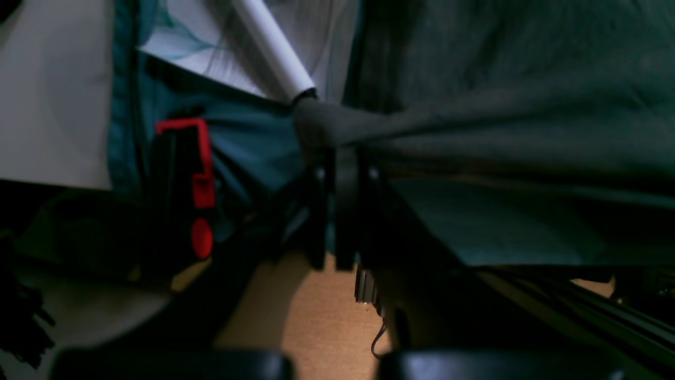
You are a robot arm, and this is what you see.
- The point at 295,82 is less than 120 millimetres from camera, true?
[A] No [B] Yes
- A
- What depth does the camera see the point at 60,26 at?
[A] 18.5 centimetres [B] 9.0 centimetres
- A
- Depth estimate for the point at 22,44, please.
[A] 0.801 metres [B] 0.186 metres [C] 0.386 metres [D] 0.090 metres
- B
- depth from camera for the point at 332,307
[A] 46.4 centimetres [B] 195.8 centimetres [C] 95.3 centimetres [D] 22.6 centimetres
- C
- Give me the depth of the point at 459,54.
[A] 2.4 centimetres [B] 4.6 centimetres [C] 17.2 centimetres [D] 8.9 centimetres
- C
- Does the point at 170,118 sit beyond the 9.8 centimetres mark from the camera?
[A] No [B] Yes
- B
